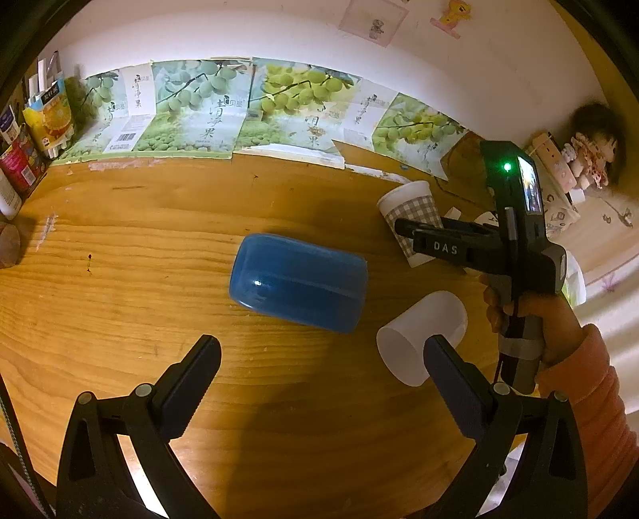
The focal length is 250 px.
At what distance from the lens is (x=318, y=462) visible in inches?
6.70

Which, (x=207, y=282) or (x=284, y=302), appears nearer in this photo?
(x=284, y=302)

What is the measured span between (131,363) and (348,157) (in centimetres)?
36.5

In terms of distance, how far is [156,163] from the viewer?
0.241 metres

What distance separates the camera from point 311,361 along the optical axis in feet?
0.683

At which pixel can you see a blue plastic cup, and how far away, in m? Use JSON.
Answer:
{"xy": [298, 282], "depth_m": 0.174}

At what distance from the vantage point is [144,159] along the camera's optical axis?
0.238 meters

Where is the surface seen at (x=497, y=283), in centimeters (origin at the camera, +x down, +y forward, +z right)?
(1.3, 15.5, 13.9)

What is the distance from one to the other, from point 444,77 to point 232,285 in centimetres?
39.2

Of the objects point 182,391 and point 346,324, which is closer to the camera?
point 182,391

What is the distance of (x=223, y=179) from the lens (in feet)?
0.847

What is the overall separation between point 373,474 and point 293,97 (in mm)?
481

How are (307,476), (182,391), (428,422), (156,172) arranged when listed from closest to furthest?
1. (182,391)
2. (307,476)
3. (428,422)
4. (156,172)

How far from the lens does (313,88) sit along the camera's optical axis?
0.937ft

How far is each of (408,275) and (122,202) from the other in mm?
352

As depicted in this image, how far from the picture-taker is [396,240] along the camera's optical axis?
29.3 cm

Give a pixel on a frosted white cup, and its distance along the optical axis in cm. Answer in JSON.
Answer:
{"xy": [419, 335], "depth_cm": 18.6}

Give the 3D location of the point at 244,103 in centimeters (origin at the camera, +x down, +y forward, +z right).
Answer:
(-24.4, 29.5, -11.2)

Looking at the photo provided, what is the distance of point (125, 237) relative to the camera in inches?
7.77
